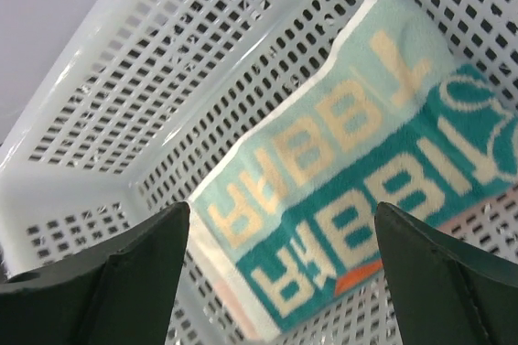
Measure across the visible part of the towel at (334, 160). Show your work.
Actual size ≈ 23.9 cm
Edge pixels: (192, 255), (474, 68)
Apparent size = √((474 − 192)² + (255 − 68)²) = 338 px
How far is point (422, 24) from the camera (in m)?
0.202
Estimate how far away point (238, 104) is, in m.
0.295
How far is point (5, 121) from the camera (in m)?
0.394
